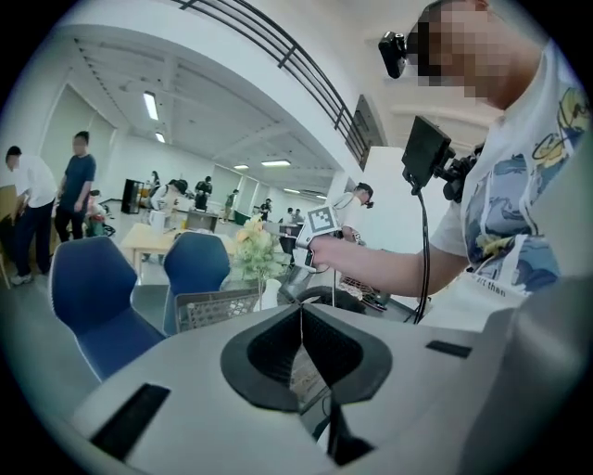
(1) What's the range from the camera to the vase at pixel (269, 292) (cm)? Digits only.
Solution: 54
(2) What's the range from the camera to the spot at (386, 198) (cm)? Digits only.
Solution: 300
(3) What's the range from the camera to the spot at (281, 232) (cm)? Digits only.
Solution: 34
